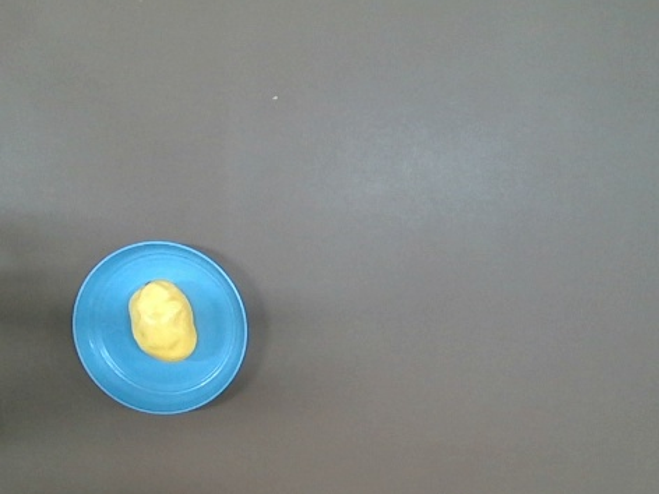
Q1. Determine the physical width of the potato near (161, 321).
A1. Around 2.5in across.

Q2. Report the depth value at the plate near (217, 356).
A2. 24.4in, roughly.

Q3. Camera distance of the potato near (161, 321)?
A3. Looks like 22.5in.

